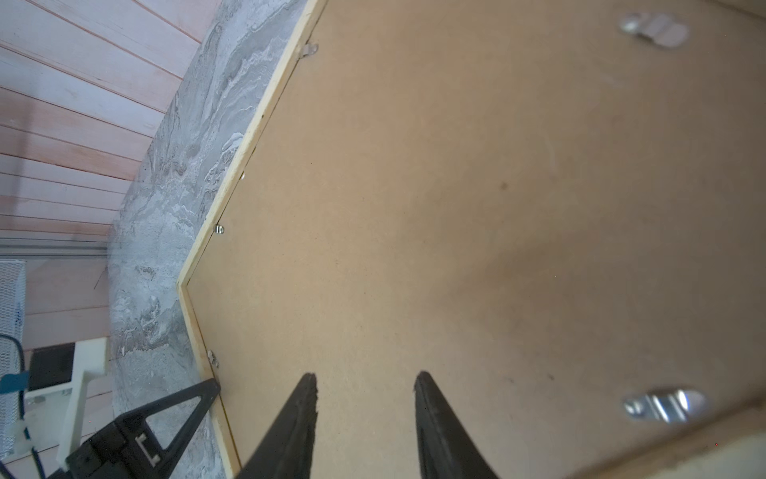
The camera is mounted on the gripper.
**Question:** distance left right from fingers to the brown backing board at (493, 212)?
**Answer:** Maybe 6.9 centimetres right.

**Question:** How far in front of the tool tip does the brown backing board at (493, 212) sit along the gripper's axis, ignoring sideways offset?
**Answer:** Approximately 6.8 centimetres.

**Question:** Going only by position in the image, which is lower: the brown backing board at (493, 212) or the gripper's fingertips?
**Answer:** In the image, the gripper's fingertips appear lower than the brown backing board at (493, 212).

